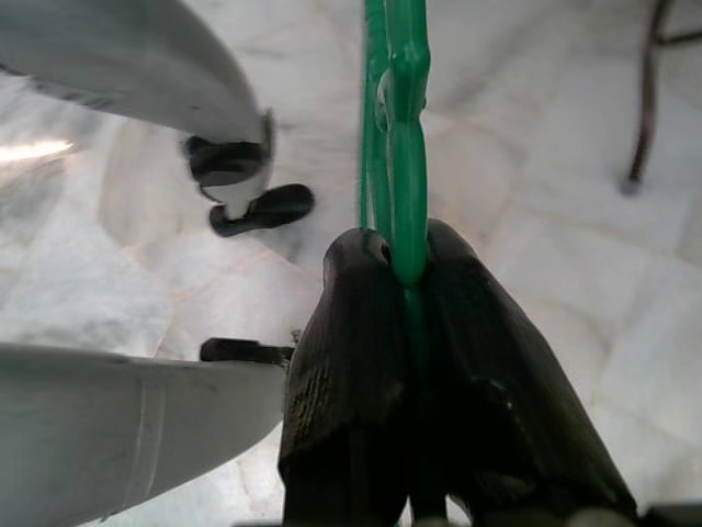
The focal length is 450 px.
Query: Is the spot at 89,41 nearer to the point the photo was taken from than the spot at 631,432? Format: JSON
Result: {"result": true}
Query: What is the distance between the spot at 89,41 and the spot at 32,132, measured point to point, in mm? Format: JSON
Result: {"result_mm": 811}
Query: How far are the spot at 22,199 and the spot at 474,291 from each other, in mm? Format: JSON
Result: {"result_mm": 1018}
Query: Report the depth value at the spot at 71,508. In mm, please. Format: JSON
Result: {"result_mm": 183}
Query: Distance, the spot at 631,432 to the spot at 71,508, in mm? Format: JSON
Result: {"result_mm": 746}
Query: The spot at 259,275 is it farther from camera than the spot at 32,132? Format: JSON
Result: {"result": false}
